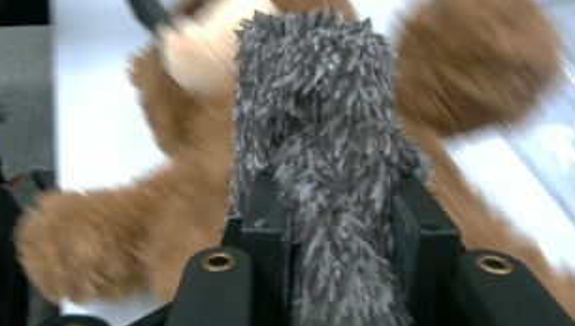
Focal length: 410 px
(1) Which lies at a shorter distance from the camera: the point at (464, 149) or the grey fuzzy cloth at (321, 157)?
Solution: the grey fuzzy cloth at (321, 157)
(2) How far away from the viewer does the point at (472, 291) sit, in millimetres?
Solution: 62 mm
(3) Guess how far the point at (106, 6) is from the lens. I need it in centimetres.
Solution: 39.1 cm
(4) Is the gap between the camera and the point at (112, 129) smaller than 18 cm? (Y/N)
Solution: N
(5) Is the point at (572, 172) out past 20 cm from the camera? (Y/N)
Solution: Y
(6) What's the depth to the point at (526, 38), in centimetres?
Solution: 15.0 cm
